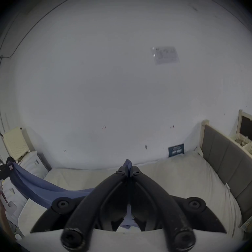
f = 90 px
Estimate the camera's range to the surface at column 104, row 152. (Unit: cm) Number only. 91.8
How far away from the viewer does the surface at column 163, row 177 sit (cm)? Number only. 65.1
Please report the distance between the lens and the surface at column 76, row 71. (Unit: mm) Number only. 670
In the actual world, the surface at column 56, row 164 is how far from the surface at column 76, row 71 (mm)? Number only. 1313
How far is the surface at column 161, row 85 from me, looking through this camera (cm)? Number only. 68.5
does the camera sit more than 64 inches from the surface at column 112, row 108 No
